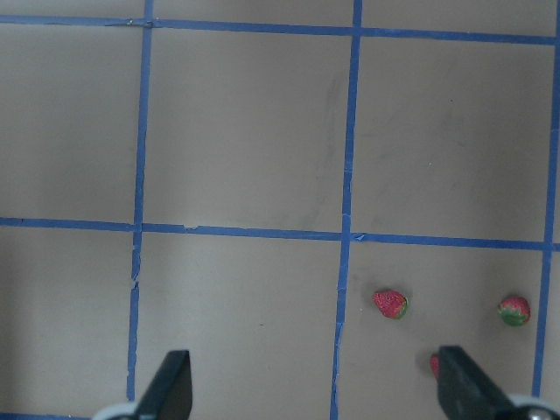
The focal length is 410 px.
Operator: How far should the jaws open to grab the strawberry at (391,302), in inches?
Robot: ~1.4 in
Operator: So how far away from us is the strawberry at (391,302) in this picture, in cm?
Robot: ~45.1 cm
